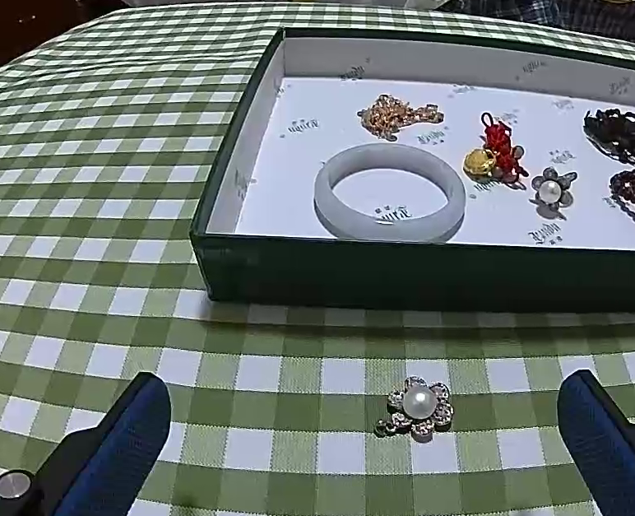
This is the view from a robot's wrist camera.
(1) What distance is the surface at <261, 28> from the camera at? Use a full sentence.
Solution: The range from the camera to the surface at <261, 28> is 46.6 cm.
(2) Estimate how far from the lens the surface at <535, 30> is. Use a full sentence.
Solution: Looking through the camera, the surface at <535, 30> is about 48.8 cm away.
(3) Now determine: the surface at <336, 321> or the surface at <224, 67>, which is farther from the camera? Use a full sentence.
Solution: Measured from the camera, the farther of the surface at <336, 321> and the surface at <224, 67> is the surface at <224, 67>.
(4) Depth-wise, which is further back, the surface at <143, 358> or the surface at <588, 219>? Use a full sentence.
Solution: Measured from the camera, the farther of the surface at <143, 358> and the surface at <588, 219> is the surface at <588, 219>.
